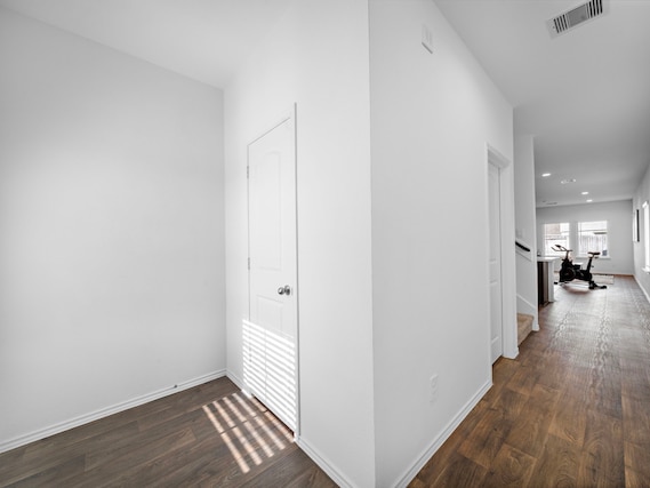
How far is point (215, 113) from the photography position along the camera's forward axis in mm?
2733

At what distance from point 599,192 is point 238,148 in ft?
35.6

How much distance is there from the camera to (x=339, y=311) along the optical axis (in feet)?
4.87

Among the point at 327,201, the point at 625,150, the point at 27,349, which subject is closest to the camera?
the point at 327,201

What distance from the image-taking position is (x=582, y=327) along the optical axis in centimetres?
405

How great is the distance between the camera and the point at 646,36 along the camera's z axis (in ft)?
6.80

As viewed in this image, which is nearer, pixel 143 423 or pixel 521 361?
pixel 143 423

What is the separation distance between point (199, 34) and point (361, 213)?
75.4 inches

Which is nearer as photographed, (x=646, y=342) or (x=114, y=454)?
(x=114, y=454)

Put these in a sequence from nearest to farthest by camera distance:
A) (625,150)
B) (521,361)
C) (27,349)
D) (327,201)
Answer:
(327,201), (27,349), (521,361), (625,150)

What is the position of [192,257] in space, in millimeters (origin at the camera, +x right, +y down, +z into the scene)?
(-1190, 124, 2583)

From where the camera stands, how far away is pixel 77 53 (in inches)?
82.1

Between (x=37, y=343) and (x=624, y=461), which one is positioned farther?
(x=37, y=343)

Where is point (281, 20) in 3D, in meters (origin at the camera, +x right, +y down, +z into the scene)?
(-0.29, -1.53, 1.95)

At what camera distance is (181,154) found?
2.53 m

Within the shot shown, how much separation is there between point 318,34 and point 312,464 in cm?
243

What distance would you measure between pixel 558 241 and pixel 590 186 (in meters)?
4.55

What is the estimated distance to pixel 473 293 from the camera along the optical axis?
7.22ft

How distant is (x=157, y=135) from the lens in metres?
2.40

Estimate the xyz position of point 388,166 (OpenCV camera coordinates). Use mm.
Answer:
(320, -387, 1413)

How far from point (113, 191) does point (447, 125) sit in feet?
8.15

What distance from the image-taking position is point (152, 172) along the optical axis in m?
2.37

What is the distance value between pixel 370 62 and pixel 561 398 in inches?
109
